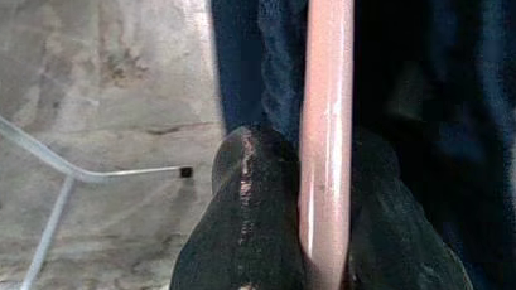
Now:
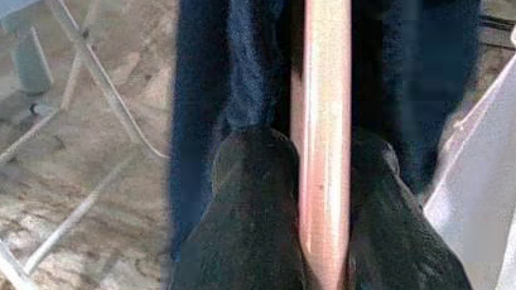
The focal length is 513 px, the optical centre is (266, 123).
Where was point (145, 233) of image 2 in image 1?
[113, 252]
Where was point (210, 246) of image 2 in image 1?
on the gripper
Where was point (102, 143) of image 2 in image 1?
[36, 186]
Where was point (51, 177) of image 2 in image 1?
out of view
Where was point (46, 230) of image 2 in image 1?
out of view
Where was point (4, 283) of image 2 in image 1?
out of view
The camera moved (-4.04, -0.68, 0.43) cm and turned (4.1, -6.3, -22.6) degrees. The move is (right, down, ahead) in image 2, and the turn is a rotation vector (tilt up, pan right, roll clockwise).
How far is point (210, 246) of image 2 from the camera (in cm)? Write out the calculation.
Same point in image 1: it moves with the camera, so can't triangulate
Estimated depth ≈ 6.4 cm
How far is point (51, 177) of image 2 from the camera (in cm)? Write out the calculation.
Same point in image 1: out of view, so can't triangulate
Estimated depth ≈ 105.9 cm
